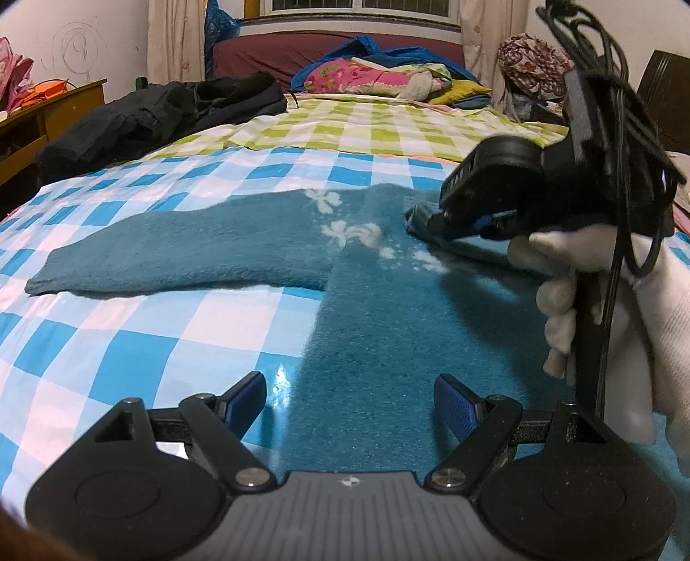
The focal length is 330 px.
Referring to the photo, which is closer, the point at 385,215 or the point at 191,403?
the point at 191,403

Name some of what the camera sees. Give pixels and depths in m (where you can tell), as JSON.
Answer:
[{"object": "wooden desk", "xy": [48, 115]}, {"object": "blue-and-white checked cover", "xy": [101, 348], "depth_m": 0.186}, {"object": "fuzzy teal sweater", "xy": [392, 312], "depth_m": 0.206}, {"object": "green checked sheet", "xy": [370, 124], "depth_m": 0.689}, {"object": "black jacket", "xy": [168, 111], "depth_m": 0.577}]

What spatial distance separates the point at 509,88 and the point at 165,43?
2105 millimetres

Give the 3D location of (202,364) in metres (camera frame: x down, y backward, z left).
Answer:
(0.049, -0.181, 0.085)

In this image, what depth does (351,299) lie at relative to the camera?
203mm

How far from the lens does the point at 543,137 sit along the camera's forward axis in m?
0.85

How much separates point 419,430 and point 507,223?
136 mm

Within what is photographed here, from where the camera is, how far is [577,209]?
4.93 inches

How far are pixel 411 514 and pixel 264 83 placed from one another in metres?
0.95

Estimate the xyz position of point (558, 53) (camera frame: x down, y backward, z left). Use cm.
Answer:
(-127.3, -123.3, -114.9)

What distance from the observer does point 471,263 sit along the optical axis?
0.876 ft

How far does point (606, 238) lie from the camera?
0.11m

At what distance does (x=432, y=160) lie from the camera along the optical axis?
20.42 inches

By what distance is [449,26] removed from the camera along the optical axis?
158.1cm

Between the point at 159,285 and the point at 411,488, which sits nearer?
the point at 411,488

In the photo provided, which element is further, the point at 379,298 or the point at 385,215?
the point at 385,215

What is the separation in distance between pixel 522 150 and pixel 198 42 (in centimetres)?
226.3

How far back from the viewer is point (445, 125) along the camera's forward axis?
77.5 cm
